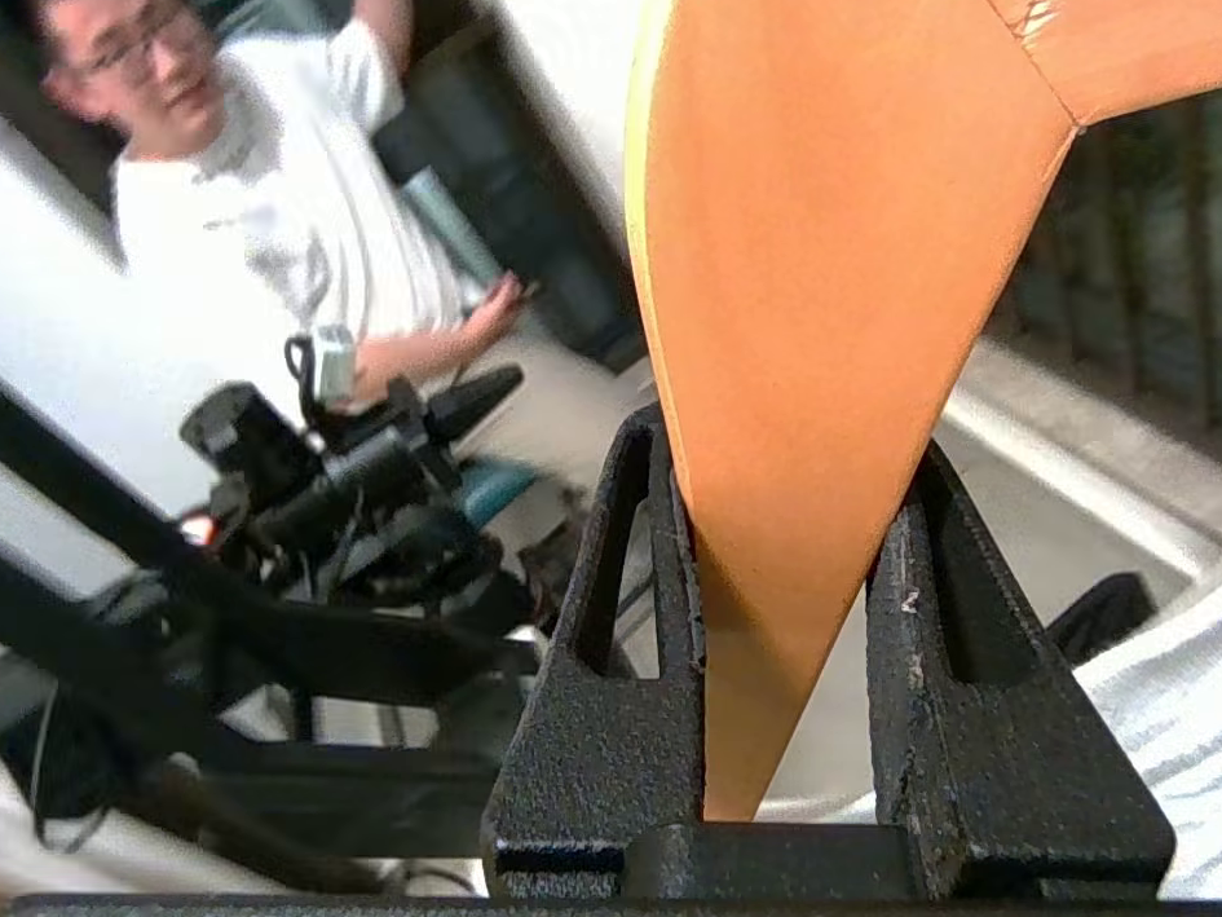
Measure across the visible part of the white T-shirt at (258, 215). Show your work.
Physical span ≈ 39.1 cm
Edges: (127, 260), (384, 174)
Span in pixels = sqrt((384 - 127)^2 + (260 - 174)^2) = 271 px
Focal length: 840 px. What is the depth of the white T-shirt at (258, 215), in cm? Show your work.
Depth = focal length * physical span / span in pixels = 840 * 39.1 / 271 = 121.2 cm
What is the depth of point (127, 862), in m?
1.376
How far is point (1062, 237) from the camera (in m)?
1.193
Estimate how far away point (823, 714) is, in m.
1.492
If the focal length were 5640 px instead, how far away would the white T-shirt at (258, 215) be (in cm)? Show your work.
Depth = focal length * physical span / span in pixels = 5640 * 39.1 / 271 = 813.7 cm
